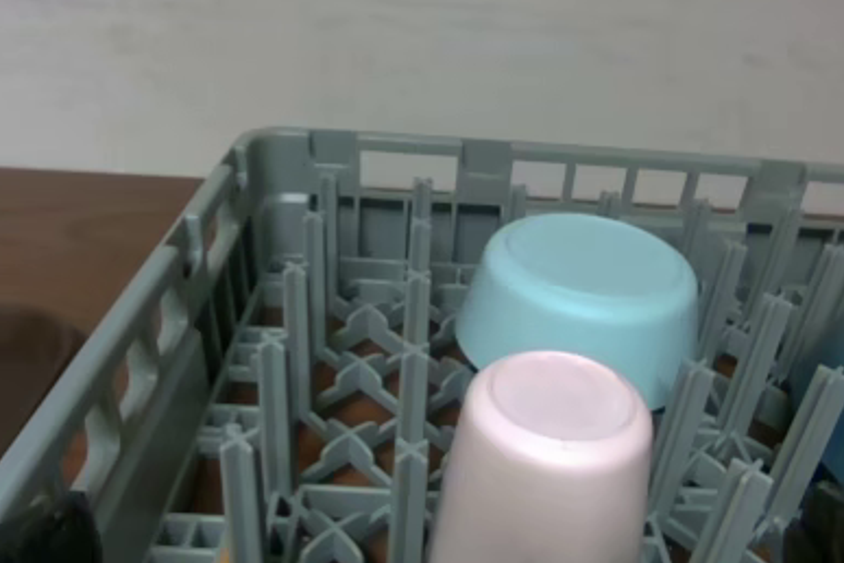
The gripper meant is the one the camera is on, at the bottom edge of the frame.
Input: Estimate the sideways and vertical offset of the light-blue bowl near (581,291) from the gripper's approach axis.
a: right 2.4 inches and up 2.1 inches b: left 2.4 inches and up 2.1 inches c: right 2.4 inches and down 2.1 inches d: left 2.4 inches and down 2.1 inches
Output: c
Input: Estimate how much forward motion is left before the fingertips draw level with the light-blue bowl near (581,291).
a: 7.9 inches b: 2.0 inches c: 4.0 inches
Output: a
